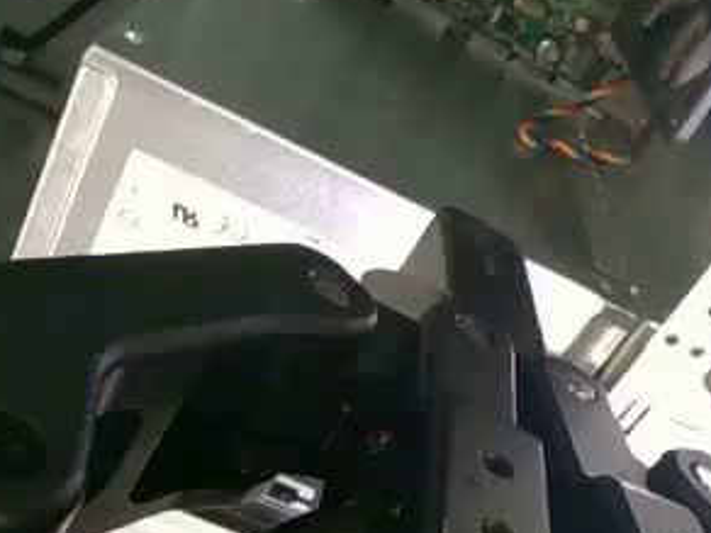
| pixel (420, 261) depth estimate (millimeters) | 151 |
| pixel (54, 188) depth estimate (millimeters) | 224 |
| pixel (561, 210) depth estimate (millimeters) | 260 |
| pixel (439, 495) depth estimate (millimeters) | 82 |
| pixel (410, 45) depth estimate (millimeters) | 318 |
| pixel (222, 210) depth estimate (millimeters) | 223 |
